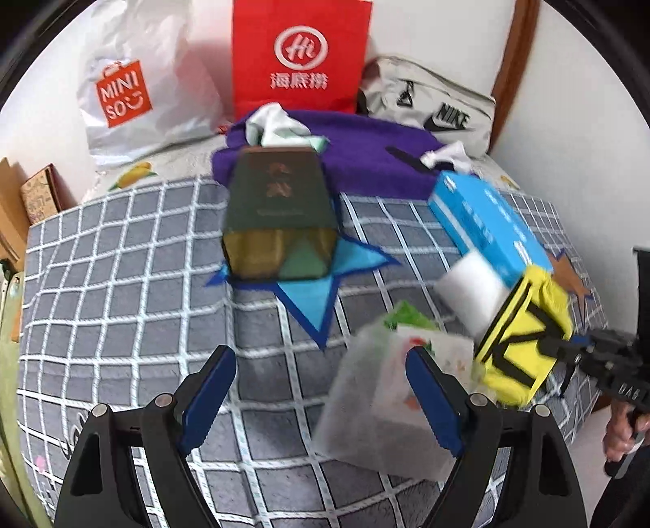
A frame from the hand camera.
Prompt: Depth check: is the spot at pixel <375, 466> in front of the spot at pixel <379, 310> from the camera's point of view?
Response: Yep

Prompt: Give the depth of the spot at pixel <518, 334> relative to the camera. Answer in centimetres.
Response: Approx. 14.4 centimeters

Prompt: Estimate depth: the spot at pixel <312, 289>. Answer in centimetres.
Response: Approx. 20.2 centimeters

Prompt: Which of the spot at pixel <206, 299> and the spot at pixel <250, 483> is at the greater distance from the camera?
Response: The spot at pixel <206, 299>

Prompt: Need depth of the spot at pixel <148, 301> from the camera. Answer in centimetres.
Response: Approx. 17.5 centimeters

